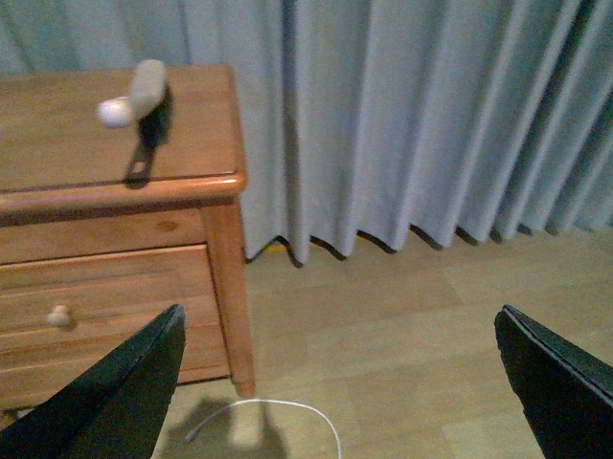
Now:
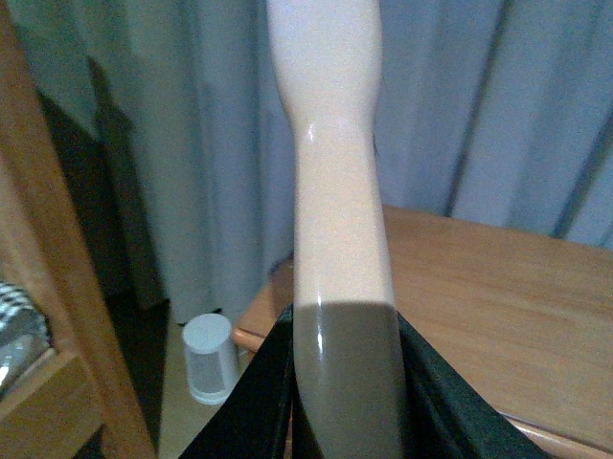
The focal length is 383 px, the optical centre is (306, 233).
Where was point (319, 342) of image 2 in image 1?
moved
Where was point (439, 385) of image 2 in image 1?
on the gripper
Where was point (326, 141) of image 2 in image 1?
out of view
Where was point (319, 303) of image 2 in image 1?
out of view
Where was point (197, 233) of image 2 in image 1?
hidden
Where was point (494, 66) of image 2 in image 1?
out of view
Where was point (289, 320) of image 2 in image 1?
on the gripper
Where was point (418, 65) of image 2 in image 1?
out of view
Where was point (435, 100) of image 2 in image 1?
out of view
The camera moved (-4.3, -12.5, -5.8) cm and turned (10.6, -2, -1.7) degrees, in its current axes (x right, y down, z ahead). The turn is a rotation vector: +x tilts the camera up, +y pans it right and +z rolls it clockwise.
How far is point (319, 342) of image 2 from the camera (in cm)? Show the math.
Same point in image 1: it moved, so can't triangulate
Depth ≈ 7.7 cm
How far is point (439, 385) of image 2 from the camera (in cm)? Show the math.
Same point in image 1: it moves with the camera, so can't triangulate
Depth ≈ 7.0 cm
